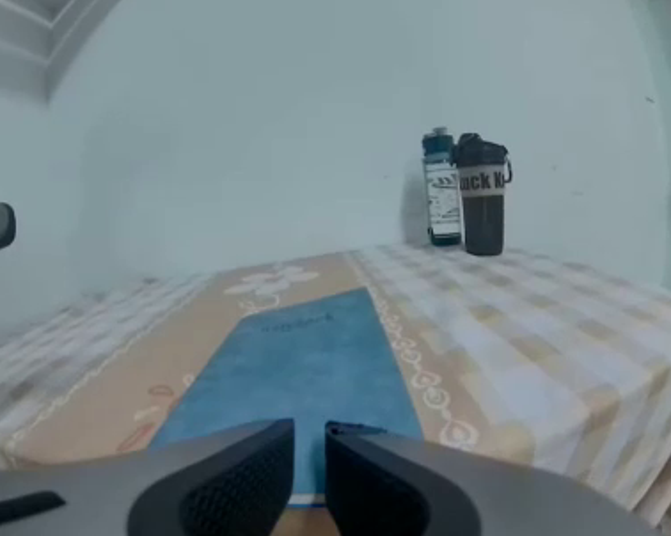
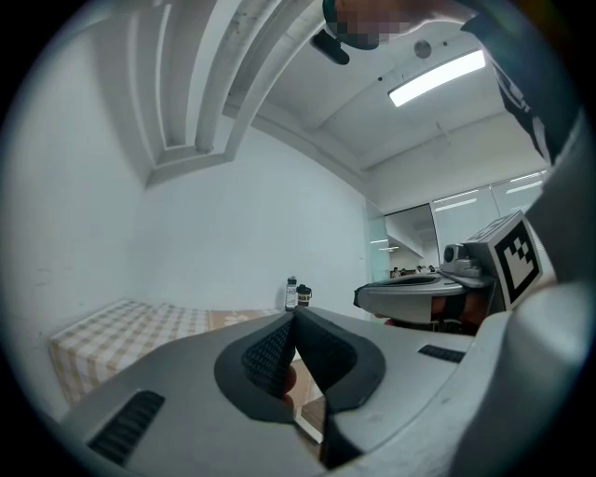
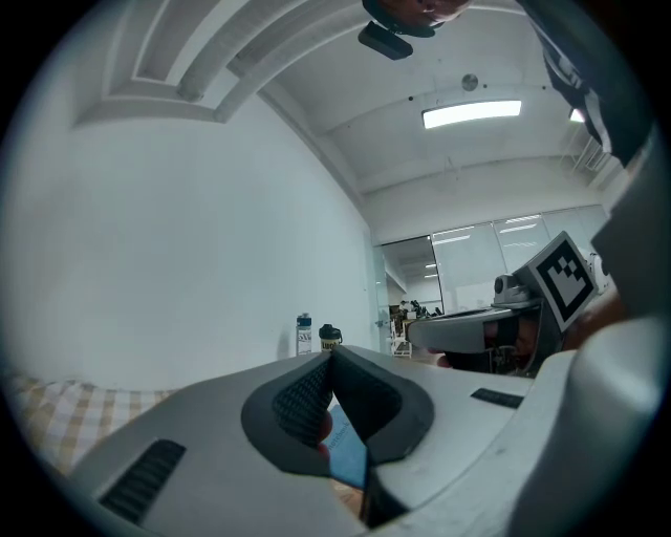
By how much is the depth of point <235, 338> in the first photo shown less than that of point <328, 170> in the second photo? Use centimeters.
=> 149.2 cm
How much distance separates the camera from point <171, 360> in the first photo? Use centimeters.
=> roughly 22.2 cm
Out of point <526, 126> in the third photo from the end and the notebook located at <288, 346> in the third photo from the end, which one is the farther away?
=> point <526, 126> in the third photo from the end
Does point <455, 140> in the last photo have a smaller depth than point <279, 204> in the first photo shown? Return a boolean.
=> false
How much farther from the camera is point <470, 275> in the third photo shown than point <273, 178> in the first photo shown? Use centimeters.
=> 142.4 cm
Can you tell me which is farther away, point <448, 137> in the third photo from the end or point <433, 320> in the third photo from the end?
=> point <448, 137> in the third photo from the end
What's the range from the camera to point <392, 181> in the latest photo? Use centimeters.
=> roughly 269.1 cm
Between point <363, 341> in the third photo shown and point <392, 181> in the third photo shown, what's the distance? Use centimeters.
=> roughly 279.5 cm
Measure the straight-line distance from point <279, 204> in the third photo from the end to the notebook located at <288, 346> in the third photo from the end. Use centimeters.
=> roughly 51.3 cm
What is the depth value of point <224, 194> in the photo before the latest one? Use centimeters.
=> roughly 93.1 cm
